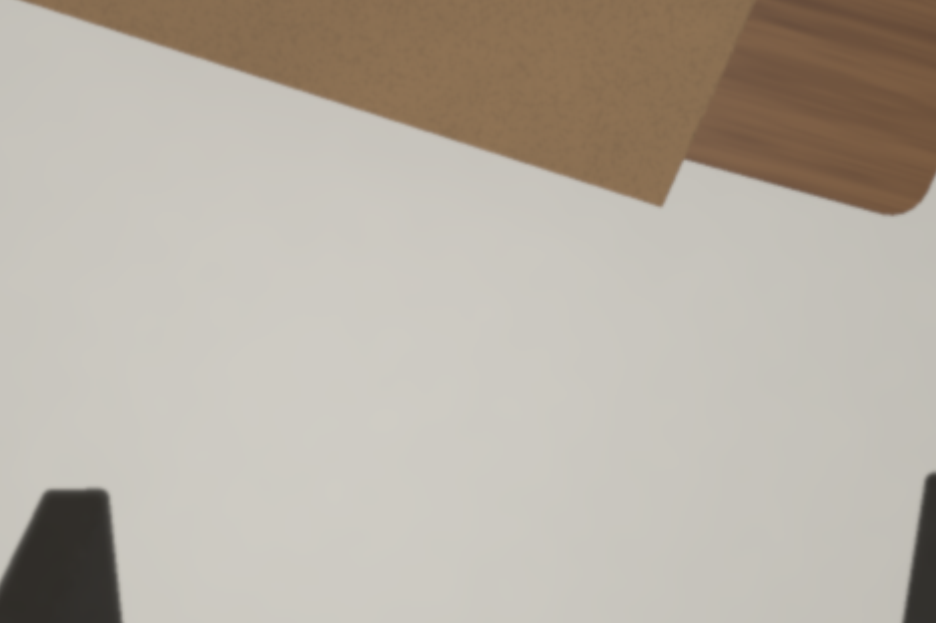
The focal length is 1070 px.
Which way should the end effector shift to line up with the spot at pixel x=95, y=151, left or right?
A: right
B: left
B

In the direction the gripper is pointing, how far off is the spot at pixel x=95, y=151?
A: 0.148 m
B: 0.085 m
A

